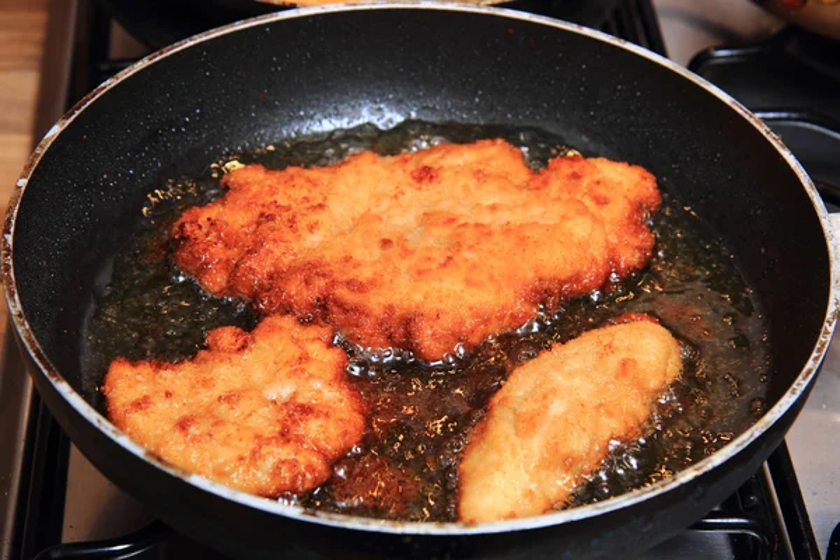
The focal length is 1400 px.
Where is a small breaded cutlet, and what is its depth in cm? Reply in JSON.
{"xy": [245, 406], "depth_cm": 45.3}
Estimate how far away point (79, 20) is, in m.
0.642
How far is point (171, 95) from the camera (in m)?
0.552
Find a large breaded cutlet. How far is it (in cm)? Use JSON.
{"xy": [419, 241], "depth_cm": 51.1}
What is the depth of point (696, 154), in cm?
55.5
